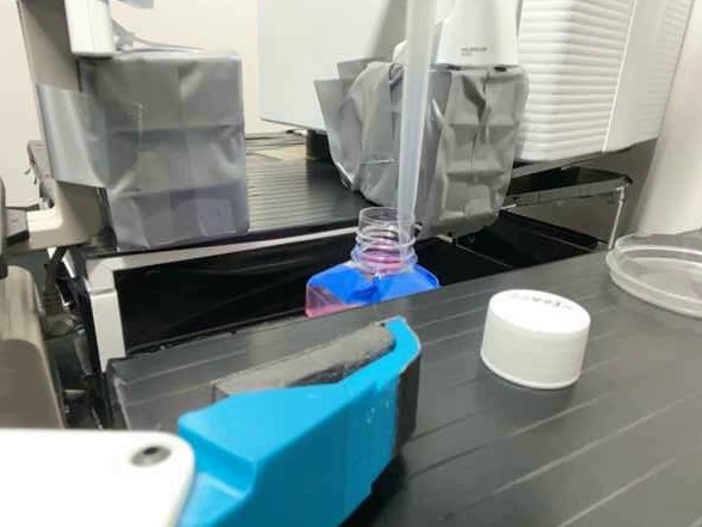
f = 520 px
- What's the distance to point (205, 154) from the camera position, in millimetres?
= 326
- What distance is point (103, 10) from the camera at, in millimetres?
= 262
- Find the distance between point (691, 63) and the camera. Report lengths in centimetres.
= 61.9
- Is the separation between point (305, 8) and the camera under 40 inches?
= Yes.
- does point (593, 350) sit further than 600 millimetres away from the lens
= No.
